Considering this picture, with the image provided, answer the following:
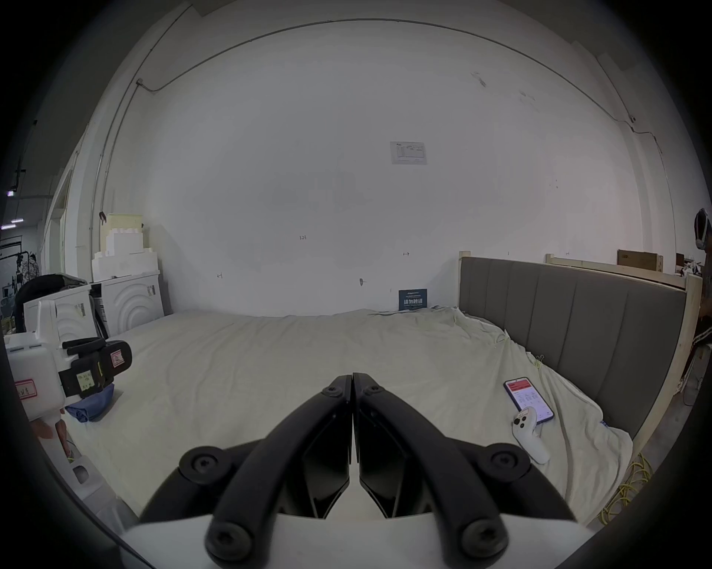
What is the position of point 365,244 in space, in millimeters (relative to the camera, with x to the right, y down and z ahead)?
(50, -238, 1210)

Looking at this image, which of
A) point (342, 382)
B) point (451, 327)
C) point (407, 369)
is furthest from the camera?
point (451, 327)

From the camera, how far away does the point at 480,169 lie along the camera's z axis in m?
1.100

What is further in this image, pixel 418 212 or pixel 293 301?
pixel 293 301

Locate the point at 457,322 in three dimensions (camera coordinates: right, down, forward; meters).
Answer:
(0.446, 0.167, 0.860)

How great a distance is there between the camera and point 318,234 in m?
1.211

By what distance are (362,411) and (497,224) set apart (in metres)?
1.488

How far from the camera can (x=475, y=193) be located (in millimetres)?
1130

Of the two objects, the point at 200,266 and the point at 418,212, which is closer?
the point at 418,212

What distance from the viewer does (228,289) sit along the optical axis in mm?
1283

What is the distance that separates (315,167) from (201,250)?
0.994m

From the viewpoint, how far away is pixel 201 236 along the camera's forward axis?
123.7 cm

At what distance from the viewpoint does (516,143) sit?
3.384 feet

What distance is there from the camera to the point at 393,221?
118.5 cm

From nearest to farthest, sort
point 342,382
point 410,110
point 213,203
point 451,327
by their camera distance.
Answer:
1. point 342,382
2. point 451,327
3. point 410,110
4. point 213,203

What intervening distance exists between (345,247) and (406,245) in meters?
0.361

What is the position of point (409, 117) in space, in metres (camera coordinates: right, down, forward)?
(0.348, -1.092, 1.063)

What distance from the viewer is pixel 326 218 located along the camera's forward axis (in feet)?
3.922

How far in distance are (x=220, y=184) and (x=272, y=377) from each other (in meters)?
1.361

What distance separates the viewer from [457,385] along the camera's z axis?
46.2cm

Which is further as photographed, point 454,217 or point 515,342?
point 454,217

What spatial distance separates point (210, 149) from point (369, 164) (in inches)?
48.50

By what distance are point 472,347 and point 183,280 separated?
6.200ft
